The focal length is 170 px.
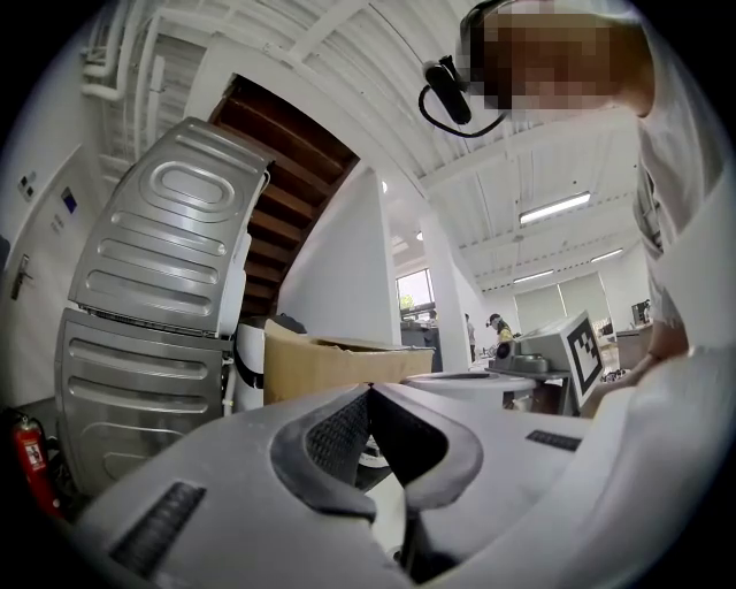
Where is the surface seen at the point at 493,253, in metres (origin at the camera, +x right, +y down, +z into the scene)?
(2.806, -0.904, 3.349)

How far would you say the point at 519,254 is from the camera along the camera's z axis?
3.333 metres

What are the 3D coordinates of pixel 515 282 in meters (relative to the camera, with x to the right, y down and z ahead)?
(4.401, -0.344, 4.280)

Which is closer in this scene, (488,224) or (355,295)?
(355,295)

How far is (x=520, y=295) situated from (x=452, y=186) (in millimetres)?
5404

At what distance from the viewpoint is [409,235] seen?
2575 mm

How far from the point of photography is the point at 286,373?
49.1cm

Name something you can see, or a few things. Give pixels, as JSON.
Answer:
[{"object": "grey metal machine", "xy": [160, 310]}, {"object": "red fire extinguisher", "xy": [30, 457]}]

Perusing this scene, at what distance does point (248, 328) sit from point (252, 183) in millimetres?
915

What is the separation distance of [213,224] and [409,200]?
6.141ft

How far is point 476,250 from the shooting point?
3035mm

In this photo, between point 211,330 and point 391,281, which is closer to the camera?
point 211,330

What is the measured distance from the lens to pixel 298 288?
6.133 feet

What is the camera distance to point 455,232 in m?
2.740

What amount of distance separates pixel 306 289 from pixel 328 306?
0.464 m

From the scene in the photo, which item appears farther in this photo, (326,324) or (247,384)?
(326,324)

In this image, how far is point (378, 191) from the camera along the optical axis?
135.9cm

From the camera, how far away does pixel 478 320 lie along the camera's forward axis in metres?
4.738
